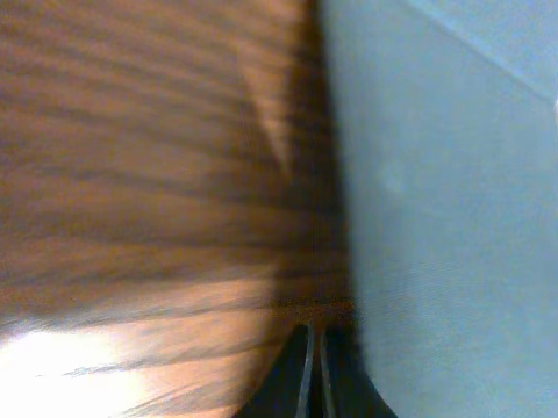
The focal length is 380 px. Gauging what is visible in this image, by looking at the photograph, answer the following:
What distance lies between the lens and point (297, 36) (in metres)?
0.098

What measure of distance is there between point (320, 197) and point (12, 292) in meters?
0.080

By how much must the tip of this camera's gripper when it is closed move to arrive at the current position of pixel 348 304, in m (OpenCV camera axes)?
(0.019, 0.004, 0.052)

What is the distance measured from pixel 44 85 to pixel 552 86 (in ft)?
0.771

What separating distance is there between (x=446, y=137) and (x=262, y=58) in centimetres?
8.7

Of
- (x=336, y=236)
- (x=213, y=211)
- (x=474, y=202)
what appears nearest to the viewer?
(x=213, y=211)

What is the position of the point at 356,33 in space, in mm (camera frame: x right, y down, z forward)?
(23, -52, 110)

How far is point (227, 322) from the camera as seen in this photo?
11.2 centimetres

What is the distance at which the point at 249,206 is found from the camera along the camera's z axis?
0.105 metres

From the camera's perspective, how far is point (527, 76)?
0.585ft

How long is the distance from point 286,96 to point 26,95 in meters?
0.057

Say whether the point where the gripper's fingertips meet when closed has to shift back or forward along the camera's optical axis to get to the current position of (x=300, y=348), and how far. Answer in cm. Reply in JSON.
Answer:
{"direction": "back", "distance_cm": 1.7}

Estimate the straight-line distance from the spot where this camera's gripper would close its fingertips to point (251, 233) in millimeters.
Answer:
34

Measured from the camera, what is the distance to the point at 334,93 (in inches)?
4.38

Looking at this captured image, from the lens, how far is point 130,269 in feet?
0.297

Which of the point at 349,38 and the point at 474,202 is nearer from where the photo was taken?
the point at 349,38

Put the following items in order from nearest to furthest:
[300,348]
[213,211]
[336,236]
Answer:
[300,348] < [213,211] < [336,236]

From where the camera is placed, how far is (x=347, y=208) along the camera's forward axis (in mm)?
130

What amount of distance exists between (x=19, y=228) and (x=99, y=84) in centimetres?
3.1

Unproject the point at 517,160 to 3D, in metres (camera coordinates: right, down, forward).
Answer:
(0.119, -0.024, 0.177)

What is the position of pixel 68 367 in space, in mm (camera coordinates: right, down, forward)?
(-47, 35, 88)

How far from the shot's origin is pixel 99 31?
7.3cm

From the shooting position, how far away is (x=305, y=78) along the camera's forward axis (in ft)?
0.341

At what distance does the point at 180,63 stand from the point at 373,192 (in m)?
0.073

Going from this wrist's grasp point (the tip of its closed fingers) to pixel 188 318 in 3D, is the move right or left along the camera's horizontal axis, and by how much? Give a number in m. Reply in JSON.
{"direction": "left", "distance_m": 0.032}

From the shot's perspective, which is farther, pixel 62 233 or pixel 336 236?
pixel 336 236

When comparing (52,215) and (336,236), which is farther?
(336,236)
